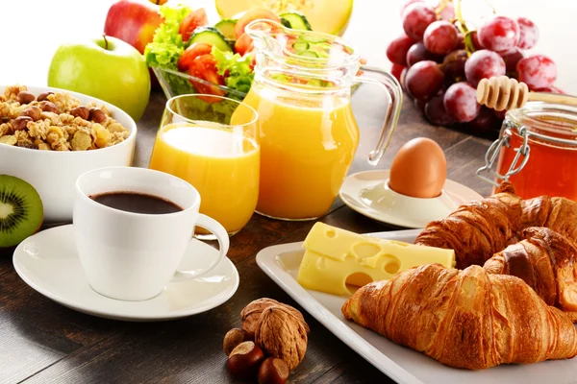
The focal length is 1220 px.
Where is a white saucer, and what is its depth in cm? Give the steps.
Position in the image: (76, 292)
Endpoints: (14, 267), (232, 294)
Size in pixels = √((232 − 14)² + (294 − 267)²) = 220 px
Real size ≈ 14.7 cm
Distance = focal length × real size / size in pixels = 1220 × 14.7 / 220 = 81.5 cm
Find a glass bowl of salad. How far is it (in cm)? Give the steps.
Position in the image: (208, 52)
Endpoints: (146, 61), (310, 29)
Size in pixels = √((310 − 146)² + (61 − 29)²) = 167 px
Real size ≈ 15.6 cm
Distance = focal length × real size / size in pixels = 1220 × 15.6 / 167 = 114.0 cm
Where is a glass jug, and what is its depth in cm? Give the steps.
Position in the image: (307, 117)
Endpoints: (307, 219), (309, 31)
Size in pixels = √((309 − 307)² + (219 − 31)²) = 188 px
Real size ≈ 15.2 cm
Distance = focal length × real size / size in pixels = 1220 × 15.2 / 188 = 98.6 cm
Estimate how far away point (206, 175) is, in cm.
91.9
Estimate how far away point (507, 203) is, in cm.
94.3
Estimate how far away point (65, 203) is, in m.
0.89
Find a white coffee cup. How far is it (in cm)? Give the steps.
Position in the image: (137, 236)
Endpoints: (73, 221), (227, 250)
Size in pixels = √((227 − 73)² + (250 − 221)²) = 157 px
Real size ≈ 10.2 cm
Distance = focal length × real size / size in pixels = 1220 × 10.2 / 157 = 79.3 cm
